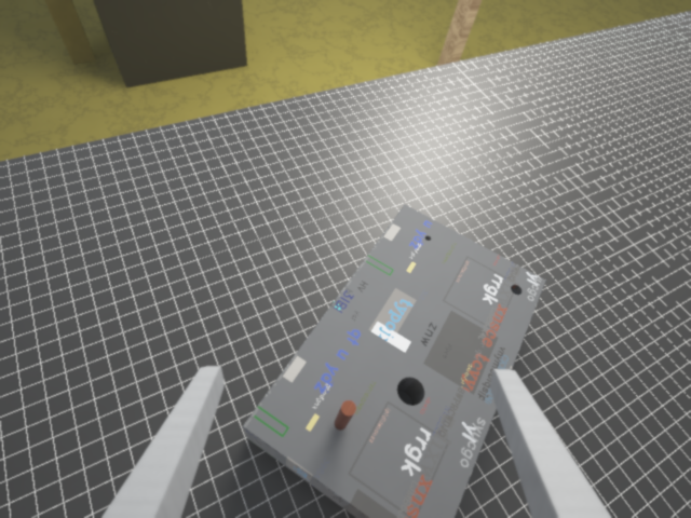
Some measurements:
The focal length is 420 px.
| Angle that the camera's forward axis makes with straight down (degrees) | 33 degrees |
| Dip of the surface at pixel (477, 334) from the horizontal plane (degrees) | 0 degrees |
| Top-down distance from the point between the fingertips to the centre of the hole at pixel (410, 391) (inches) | 2 in |
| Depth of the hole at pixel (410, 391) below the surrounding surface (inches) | 1 in |
